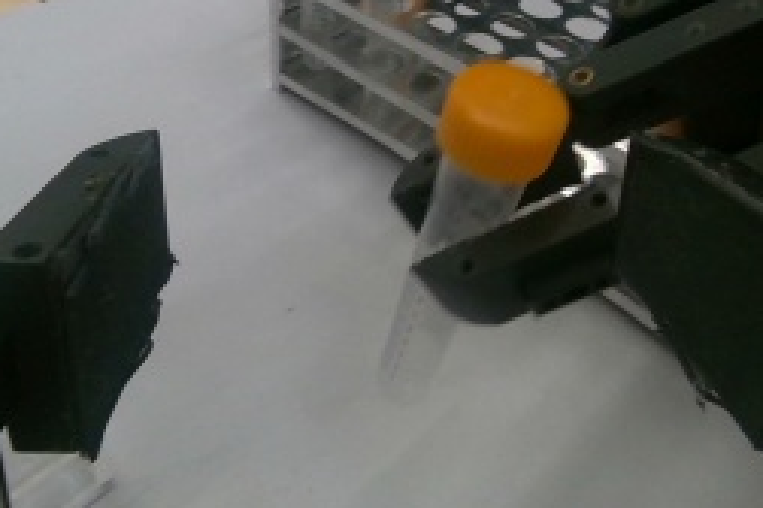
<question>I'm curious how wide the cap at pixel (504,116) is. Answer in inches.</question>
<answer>About 0.8 inches, judging by the image.</answer>
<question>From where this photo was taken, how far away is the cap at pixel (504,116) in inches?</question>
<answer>The depth is 4.2 inches.</answer>
